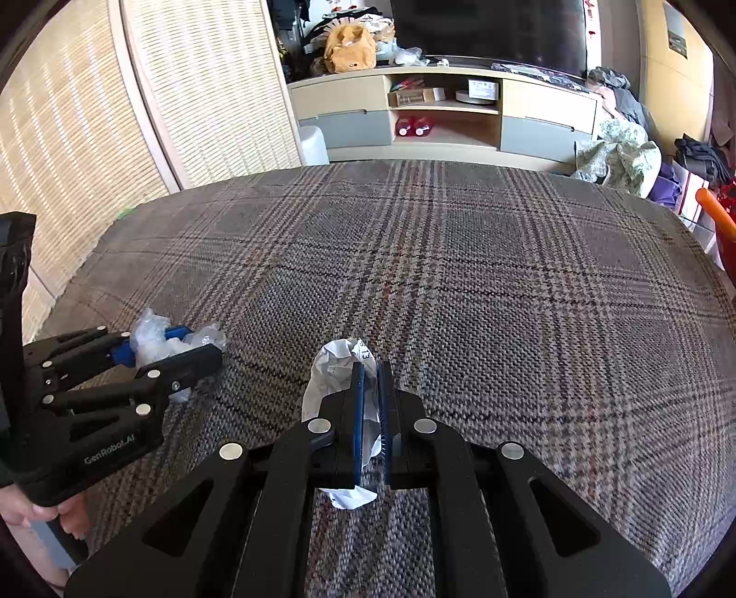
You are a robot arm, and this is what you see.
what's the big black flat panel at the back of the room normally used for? watching shows and videos
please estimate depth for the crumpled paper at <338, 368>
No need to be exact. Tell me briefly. 13 cm.
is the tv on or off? the tv looks off, its screen is dark.
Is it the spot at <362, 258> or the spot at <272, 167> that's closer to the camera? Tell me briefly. The spot at <362, 258> is closer to the camera.
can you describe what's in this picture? two black grippers are over a plaid fabric surface with crumpled scraps, one of them held by a hand, and there's a cluttered cabinet with a tv in the background.
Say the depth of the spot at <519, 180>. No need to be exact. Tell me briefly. 25 cm, roughly.
